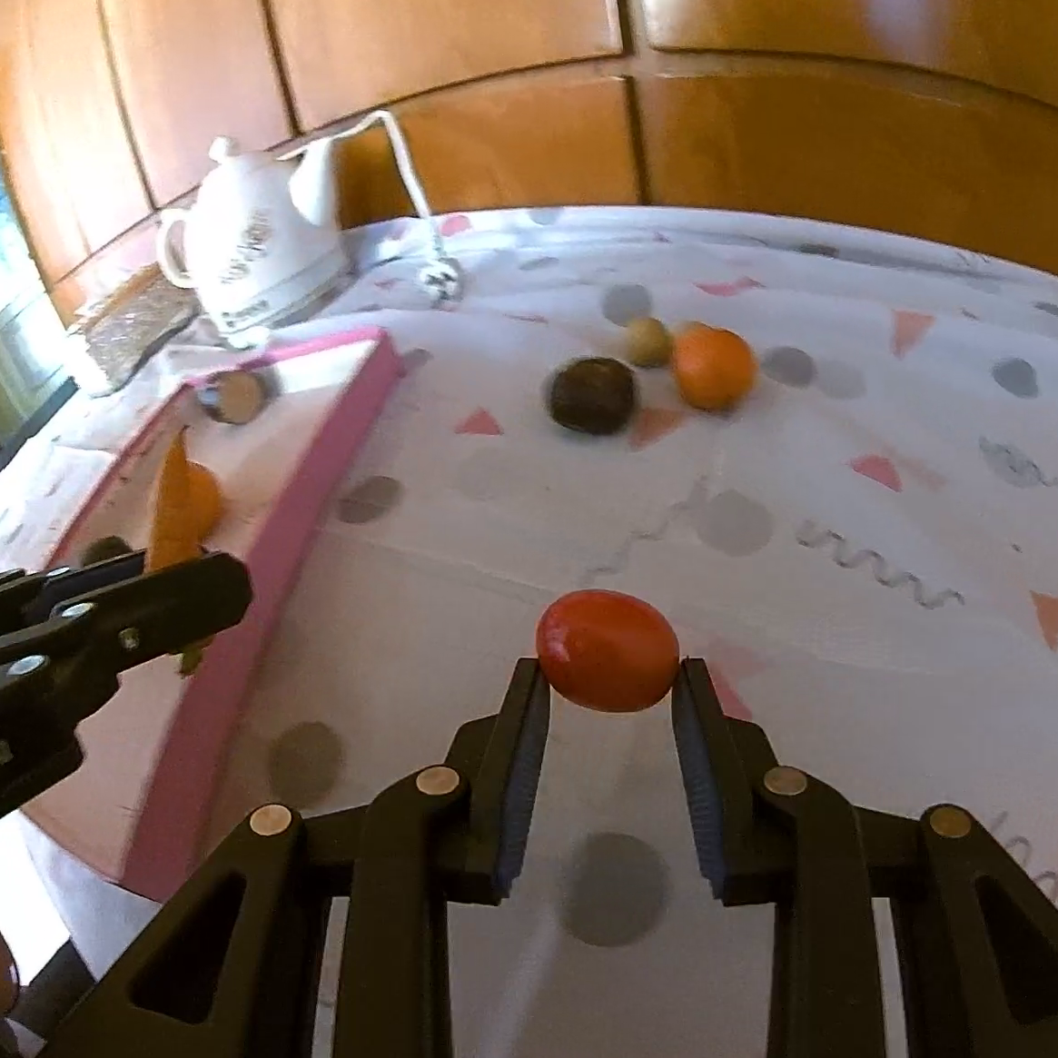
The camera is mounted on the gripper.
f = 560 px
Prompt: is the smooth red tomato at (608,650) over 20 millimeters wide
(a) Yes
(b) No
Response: (a) Yes

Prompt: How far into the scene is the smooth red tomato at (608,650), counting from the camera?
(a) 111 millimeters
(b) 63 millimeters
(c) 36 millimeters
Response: (a) 111 millimeters

